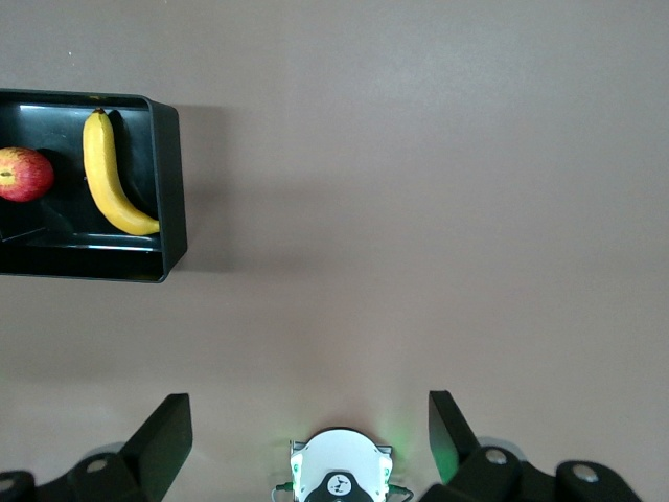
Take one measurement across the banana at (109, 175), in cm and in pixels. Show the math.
Actual span ≈ 16.4 cm
Endpoints: (85, 125), (137, 234)
Apparent span = √((137 - 85)² + (234 - 125)²) = 121 px
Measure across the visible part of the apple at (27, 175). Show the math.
Actual span ≈ 7.3 cm
Endpoints: (27, 149), (27, 201)
Apparent span = 201 - 149 = 52 px
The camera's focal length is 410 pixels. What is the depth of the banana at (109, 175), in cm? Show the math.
Depth = focal length · actual span / apparent span = 410 · 16.4 / 121 = 55.6 cm
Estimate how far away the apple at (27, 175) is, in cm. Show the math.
Depth = focal length · actual span / apparent span = 410 · 7.3 / 52 = 57.6 cm
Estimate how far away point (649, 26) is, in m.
0.524
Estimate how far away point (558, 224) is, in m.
0.607
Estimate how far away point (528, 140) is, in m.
0.573
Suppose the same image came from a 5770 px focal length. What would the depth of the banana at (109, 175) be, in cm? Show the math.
Depth = focal length · actual span / apparent span = 5770 · 16.4 / 121 = 782.0 cm
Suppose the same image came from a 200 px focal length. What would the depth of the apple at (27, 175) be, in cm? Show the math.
Depth = focal length · actual span / apparent span = 200 · 7.3 / 52 = 28.1 cm
